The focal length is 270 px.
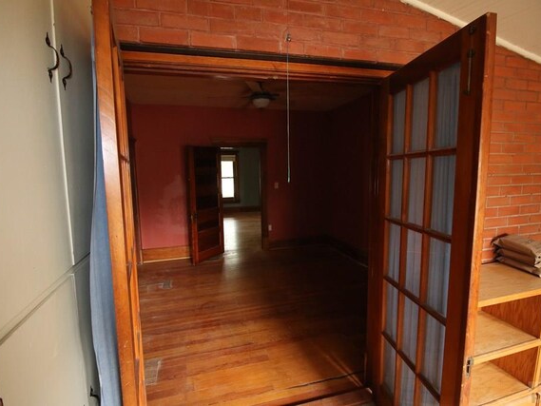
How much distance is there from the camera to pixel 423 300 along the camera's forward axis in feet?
4.37

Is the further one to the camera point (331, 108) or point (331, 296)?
point (331, 108)

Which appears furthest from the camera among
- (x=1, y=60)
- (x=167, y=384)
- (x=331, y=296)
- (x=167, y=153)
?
(x=167, y=153)

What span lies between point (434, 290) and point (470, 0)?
165 centimetres

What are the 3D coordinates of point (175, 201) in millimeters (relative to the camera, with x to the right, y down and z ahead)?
(-1654, -32, 4565)

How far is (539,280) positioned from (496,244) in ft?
1.49

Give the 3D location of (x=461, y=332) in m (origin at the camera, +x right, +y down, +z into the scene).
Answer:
(0.75, 0.51, 1.08)

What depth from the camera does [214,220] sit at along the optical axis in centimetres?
482

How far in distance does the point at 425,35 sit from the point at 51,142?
2.04 m

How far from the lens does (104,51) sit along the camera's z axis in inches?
32.3

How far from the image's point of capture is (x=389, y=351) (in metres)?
1.67

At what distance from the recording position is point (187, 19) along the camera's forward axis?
1307 mm

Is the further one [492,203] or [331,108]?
[331,108]

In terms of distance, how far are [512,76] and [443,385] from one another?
2150mm

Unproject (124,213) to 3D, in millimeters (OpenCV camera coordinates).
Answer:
(-521, 37, 928)

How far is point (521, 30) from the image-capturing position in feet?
5.94

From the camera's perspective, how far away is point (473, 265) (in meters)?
1.03

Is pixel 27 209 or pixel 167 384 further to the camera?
pixel 167 384

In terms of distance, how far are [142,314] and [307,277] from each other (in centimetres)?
218

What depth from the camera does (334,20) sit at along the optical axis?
1507 mm

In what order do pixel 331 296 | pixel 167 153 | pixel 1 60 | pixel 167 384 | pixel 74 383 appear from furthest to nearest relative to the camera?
pixel 167 153
pixel 331 296
pixel 167 384
pixel 74 383
pixel 1 60

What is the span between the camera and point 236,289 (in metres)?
3.48

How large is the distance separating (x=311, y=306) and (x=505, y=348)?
180cm
